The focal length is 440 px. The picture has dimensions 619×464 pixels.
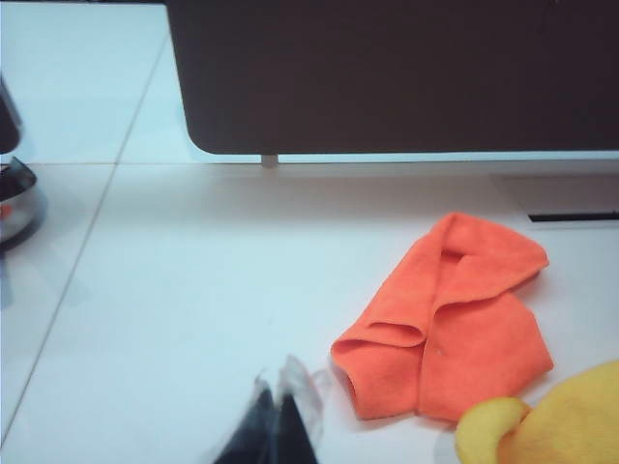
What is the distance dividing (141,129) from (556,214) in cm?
59.1

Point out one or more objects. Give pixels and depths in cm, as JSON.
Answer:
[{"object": "rag", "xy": [551, 420], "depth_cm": 30.4}, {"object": "orange cloth", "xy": [451, 325], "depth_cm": 39.7}]

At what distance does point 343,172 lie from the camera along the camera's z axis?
0.60 meters

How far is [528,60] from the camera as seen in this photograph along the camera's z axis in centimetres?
53.6

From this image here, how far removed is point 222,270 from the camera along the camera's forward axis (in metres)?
0.46

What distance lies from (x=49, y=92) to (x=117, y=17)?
39.6 centimetres

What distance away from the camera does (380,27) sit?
1.605 feet

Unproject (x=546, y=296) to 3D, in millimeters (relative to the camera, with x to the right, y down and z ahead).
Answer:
(236, 65, 454)

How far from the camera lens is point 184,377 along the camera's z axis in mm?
366

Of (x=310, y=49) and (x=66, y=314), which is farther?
(x=310, y=49)

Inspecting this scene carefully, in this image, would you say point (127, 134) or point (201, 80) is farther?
point (127, 134)

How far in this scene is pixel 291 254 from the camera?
48.0 cm

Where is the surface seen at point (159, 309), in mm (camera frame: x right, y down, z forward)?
(-150, 73, 417)

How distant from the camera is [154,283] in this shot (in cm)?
44.0

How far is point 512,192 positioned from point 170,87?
585 mm

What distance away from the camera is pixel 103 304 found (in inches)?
16.48

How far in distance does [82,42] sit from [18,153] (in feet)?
1.40

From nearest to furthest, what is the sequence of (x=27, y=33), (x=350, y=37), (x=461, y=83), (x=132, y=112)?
1. (x=350, y=37)
2. (x=461, y=83)
3. (x=132, y=112)
4. (x=27, y=33)
